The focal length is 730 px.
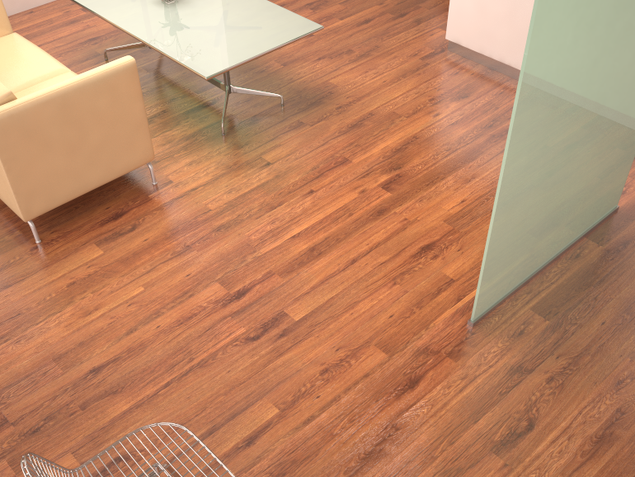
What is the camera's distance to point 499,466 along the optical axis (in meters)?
2.95

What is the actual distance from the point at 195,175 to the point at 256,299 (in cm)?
118

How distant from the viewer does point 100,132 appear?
4.03 m

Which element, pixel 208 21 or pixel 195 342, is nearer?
pixel 195 342

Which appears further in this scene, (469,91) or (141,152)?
(469,91)

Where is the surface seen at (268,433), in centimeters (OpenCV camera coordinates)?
(-21, 84, 309)

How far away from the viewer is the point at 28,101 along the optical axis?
3.68 metres

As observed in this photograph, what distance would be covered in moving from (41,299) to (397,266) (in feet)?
6.12

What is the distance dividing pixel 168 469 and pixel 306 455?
2.15 feet

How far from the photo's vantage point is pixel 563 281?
3.78m

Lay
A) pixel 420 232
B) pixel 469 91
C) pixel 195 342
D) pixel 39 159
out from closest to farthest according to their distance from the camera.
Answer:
pixel 195 342, pixel 39 159, pixel 420 232, pixel 469 91

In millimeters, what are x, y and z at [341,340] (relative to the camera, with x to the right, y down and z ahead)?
(118, 493, 3494)

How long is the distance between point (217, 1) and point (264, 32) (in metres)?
0.59

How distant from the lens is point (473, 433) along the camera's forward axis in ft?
10.1

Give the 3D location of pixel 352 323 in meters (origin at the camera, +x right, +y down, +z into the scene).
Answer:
(0.17, 0.42, 3.58)

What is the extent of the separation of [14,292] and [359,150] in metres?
2.24

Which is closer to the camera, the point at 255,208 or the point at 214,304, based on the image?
the point at 214,304

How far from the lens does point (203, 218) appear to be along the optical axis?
166 inches

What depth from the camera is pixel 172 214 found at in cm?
426

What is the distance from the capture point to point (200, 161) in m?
4.66

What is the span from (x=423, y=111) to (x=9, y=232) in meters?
2.76

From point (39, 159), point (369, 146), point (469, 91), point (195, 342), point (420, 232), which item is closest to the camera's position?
point (195, 342)

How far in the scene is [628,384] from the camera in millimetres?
3269
